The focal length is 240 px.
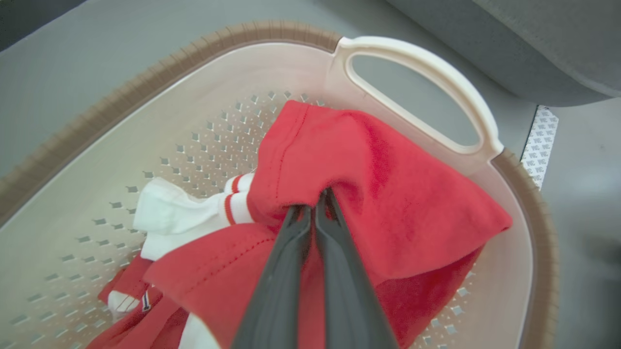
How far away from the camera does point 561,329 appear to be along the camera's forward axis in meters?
0.261

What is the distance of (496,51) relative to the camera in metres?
0.255

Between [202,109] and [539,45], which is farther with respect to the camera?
[539,45]

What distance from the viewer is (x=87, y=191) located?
12.2 cm

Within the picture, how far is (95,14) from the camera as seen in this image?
27.0 cm

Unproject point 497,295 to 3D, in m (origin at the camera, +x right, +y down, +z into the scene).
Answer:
(0.100, 0.059, 0.123)

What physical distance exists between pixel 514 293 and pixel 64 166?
227 mm

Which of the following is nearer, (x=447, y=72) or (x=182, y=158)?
(x=447, y=72)

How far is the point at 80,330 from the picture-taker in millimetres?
154

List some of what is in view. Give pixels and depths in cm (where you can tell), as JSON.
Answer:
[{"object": "red cloth", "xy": [388, 209]}, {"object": "cream handle", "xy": [427, 63], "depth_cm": 11.2}]

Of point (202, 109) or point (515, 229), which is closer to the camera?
point (515, 229)

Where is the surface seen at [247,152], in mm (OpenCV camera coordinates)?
(-55, -29, 202)

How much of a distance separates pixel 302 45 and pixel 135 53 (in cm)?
25.1

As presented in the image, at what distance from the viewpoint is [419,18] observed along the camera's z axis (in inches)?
11.21

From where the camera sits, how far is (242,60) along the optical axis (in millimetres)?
141

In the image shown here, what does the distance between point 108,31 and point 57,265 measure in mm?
287

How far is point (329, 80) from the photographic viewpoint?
148 mm

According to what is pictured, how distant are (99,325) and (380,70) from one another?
40.6cm
